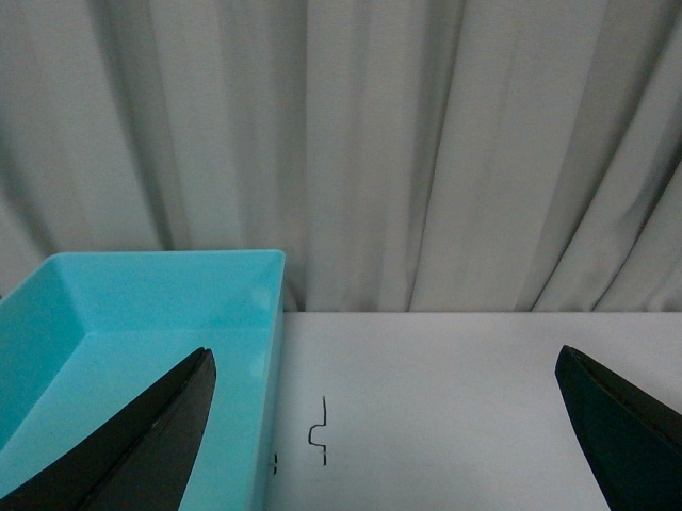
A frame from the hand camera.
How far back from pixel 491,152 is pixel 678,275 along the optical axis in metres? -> 0.104
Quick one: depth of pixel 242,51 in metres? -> 0.364
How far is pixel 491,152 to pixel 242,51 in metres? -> 0.243
